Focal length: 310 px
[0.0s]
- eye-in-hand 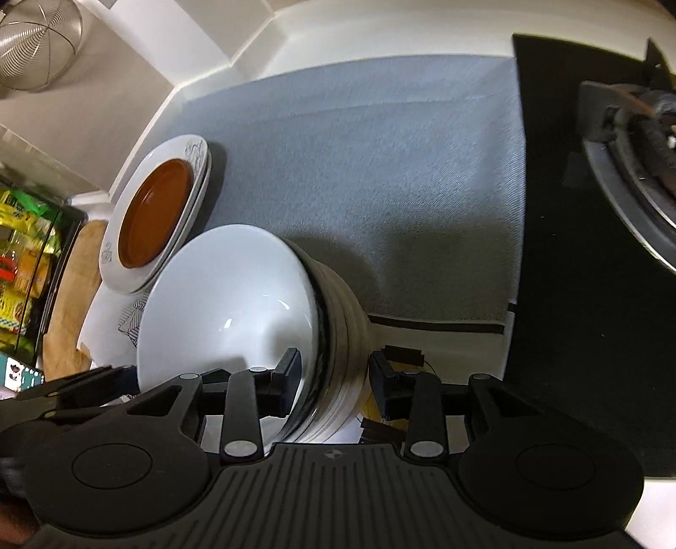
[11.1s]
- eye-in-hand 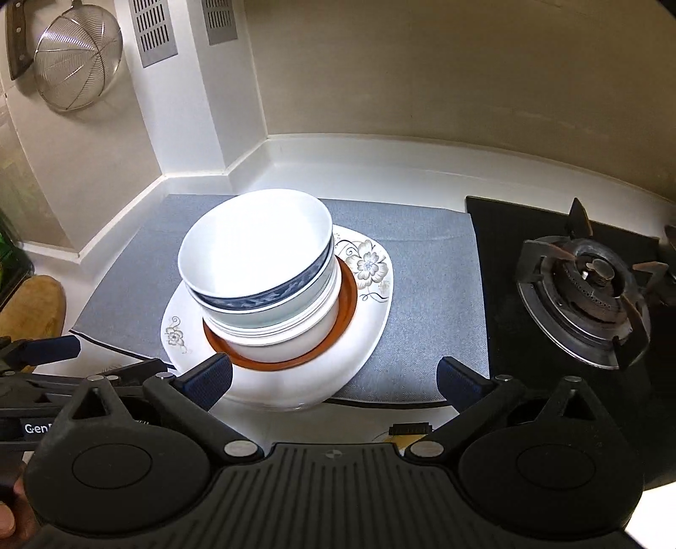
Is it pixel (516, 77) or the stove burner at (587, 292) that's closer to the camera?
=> the stove burner at (587, 292)
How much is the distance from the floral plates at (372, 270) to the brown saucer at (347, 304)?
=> 43 millimetres
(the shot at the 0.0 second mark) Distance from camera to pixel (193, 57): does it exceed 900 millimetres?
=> no
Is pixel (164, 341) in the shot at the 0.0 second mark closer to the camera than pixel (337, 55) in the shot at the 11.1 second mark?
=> yes
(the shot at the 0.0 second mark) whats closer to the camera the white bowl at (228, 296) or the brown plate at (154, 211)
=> the white bowl
